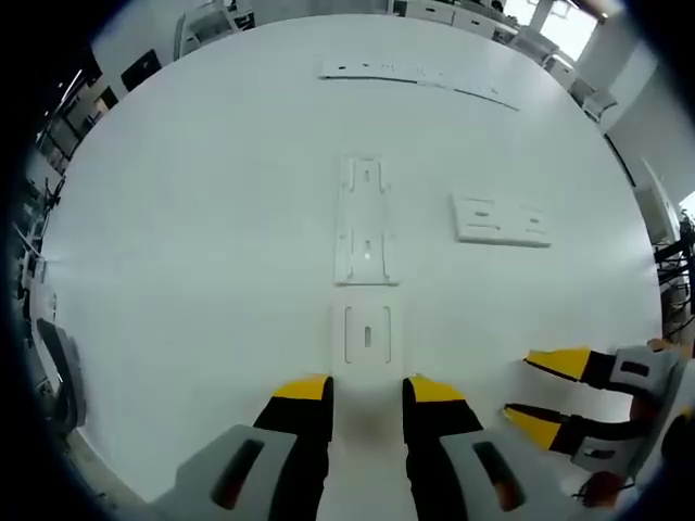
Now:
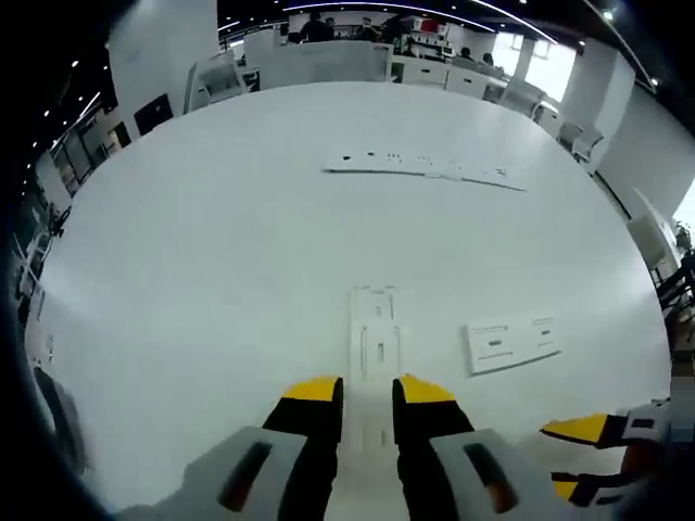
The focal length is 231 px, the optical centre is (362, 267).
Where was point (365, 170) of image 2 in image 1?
[359, 77]
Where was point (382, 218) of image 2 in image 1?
[374, 109]
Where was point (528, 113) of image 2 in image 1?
[539, 61]
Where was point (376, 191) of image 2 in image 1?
[369, 90]
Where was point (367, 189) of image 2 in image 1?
[361, 89]
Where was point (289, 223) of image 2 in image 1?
[287, 114]
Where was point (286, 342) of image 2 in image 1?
[280, 202]
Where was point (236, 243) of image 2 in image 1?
[237, 136]
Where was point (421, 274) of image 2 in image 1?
[409, 149]
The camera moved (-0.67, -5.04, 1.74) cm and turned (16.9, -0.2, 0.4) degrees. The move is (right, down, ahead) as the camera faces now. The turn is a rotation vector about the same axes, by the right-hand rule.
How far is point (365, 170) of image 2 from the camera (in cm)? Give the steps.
In image 1: (359, 77)
Lens distortion: too large to triangulate
Depth by eye ≈ 25.1 cm
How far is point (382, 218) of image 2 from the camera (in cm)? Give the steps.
In image 1: (374, 109)
Lens distortion: too large to triangulate
Depth by eye ≈ 20.8 cm
